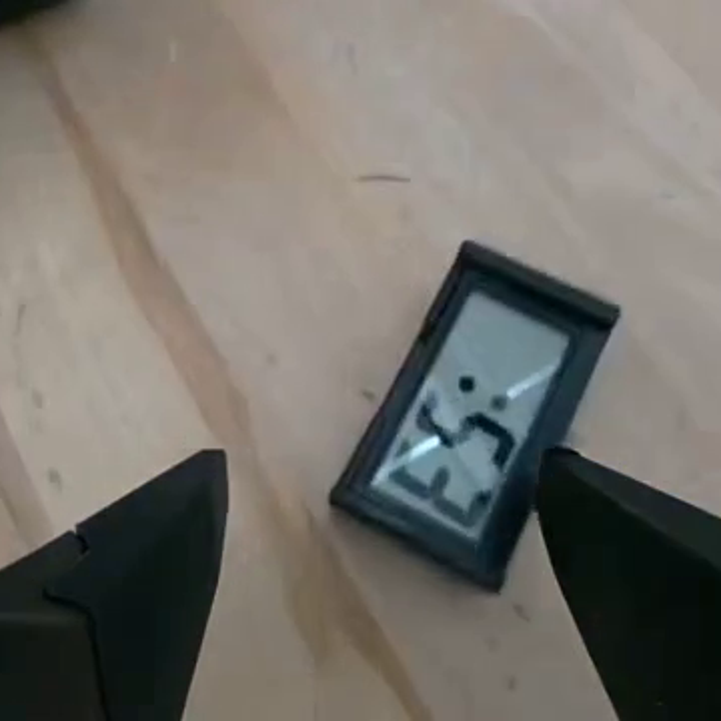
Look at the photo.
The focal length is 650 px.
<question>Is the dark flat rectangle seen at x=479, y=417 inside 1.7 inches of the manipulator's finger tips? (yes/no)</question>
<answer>yes</answer>
